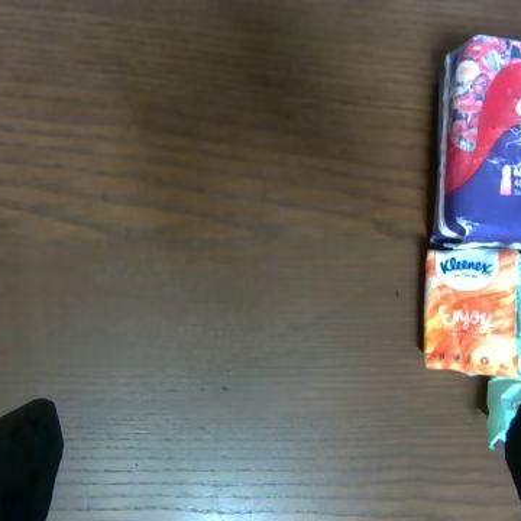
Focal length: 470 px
What's the physical length of the glossy orange packet at x=472, y=275 (centimetres)? Tell me briefly.
About 7.4 centimetres.
What's the z-distance of the glossy orange packet at x=472, y=275 from the camera (centimetres)? Tell me briefly.
About 28.0 centimetres.
Can the hand, opened 3.1 centimetres, get around the glossy orange packet at x=472, y=275? True or false?
False.
